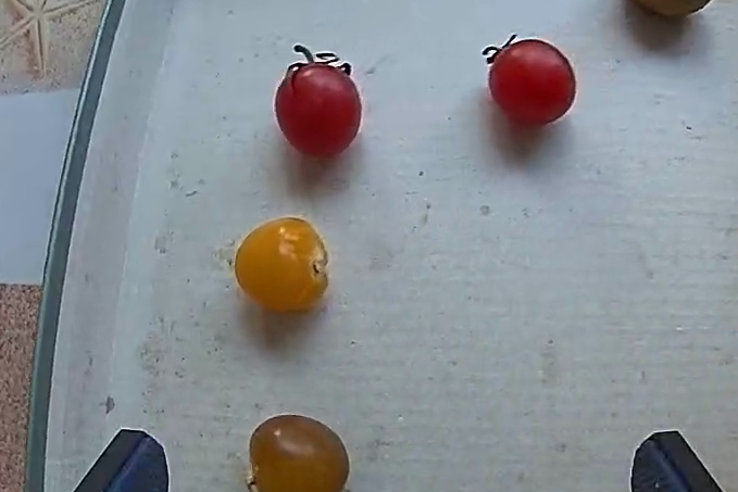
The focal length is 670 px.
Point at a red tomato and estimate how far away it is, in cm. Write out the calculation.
Position in the image: (533, 84)
Opposite edges: (489, 86), (574, 76)
Apparent span = sqrt((574 - 489)^2 + (86 - 76)^2) = 86 px
Actual span ≈ 2.1 cm
Distance from the camera = focal length * actual span / apparent span = 670 * 2.1 / 86 = 16.4 cm
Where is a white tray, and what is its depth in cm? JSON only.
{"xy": [702, 255], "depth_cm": 16.1}
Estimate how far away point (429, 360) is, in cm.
15.7
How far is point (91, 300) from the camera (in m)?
0.15
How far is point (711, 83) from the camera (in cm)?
17.5
